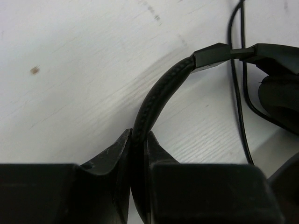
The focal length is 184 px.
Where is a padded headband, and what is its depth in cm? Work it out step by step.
Location: (158, 93)
Edge pixels: (131, 137), (188, 56)
Apparent span = √((188 − 131)² + (137 − 56)²) = 99 px
Real span ≈ 6.4 cm
Distance = focal length × real span / apparent span = 184 × 6.4 / 99 = 11.9 cm
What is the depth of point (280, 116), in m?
0.137
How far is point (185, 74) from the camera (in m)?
0.118
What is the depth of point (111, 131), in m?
0.150
